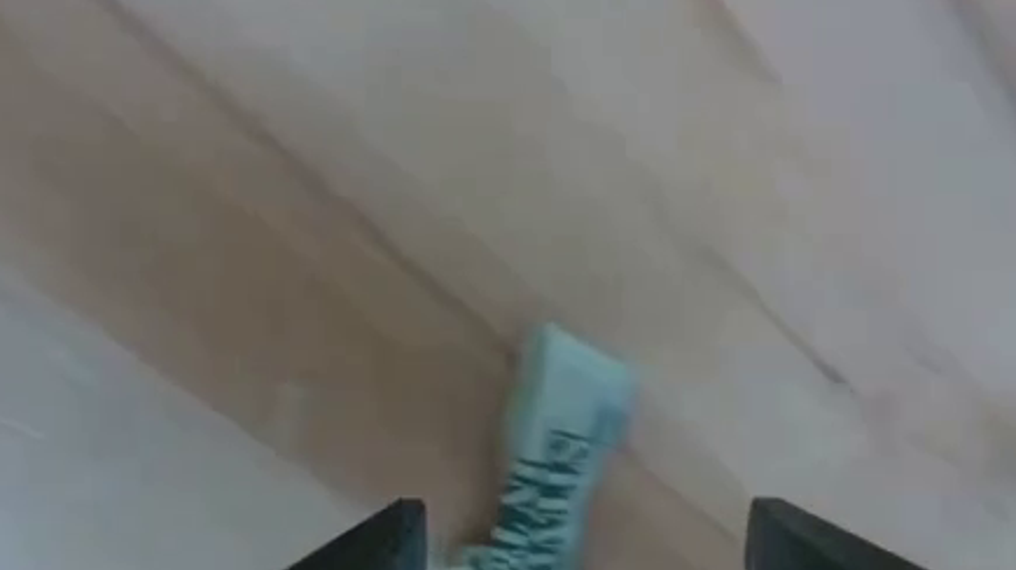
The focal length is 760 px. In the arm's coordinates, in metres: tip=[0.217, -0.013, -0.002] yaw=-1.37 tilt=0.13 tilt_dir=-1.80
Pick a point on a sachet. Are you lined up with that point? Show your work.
Sachet: pixel (547, 498)
Going straight down, the gripper lands at: (577, 489)
Error right in the picture ≈ -0.005 m
Error up in the picture ≈ -0.001 m
Picture right, in the arm's axes = (cos(yaw), sin(yaw)) = (cos(-1.37), sin(-1.37)) = (0.199, -0.980)
Picture up, in the arm's axes = (-sin(yaw), cos(yaw)) = (0.980, 0.199)
Move = error right × picture right + error up × picture up = -0.005 × (0.199, -0.980) + (-0.001) × (0.980, 0.199) = (-0.002, 0.005) m
New position = tip + move = (0.217, -0.013) + (-0.002, 0.005) = (0.215, -0.008) m
Length of the move = √((-0.002)² + 0.005²) = 0.005 m
Lined up (within 0.02 m)? 0.005 < 0.02, so yes
